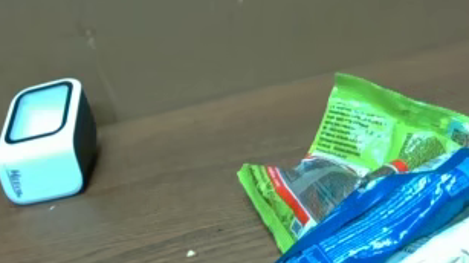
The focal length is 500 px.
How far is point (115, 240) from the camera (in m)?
0.43
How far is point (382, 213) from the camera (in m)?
0.29
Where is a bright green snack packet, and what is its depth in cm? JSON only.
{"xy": [385, 132], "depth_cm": 38.5}
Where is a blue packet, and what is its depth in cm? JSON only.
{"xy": [388, 214], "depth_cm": 28.8}
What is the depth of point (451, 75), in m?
0.53
